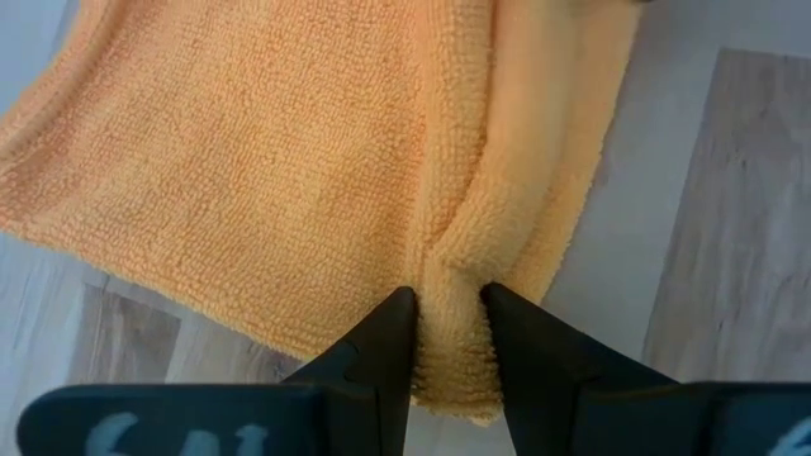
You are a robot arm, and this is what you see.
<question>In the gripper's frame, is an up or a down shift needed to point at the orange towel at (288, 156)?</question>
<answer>up</answer>
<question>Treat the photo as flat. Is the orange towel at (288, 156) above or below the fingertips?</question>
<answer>above</answer>
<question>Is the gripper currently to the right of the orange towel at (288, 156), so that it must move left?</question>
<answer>yes</answer>
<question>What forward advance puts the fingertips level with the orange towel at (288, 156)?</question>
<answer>1.0 inches</answer>
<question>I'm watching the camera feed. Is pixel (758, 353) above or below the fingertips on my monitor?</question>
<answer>below</answer>
